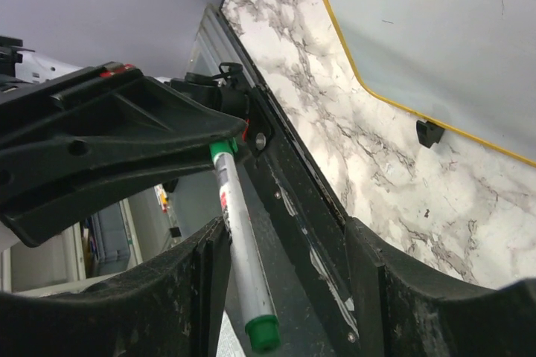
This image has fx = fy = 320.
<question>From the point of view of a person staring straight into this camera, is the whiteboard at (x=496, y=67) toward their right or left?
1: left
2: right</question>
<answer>1</answer>
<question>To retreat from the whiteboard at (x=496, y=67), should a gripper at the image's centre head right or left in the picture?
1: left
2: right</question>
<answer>1</answer>
